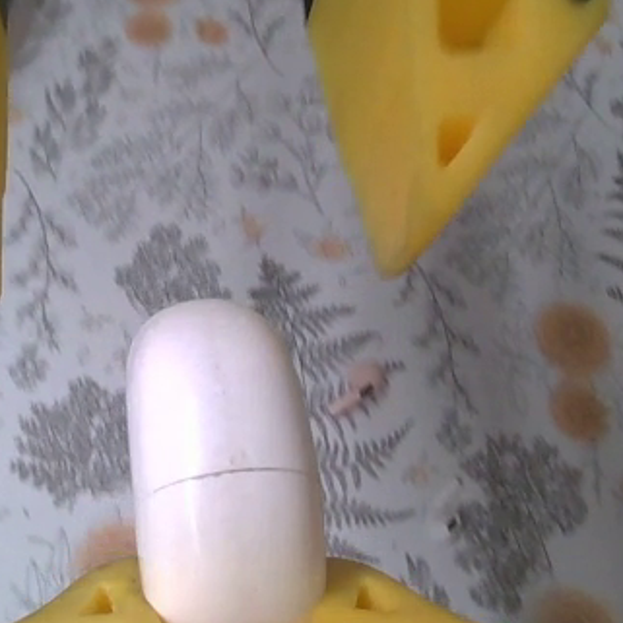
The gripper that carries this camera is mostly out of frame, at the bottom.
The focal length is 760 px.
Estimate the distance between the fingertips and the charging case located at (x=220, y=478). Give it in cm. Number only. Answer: 2.6
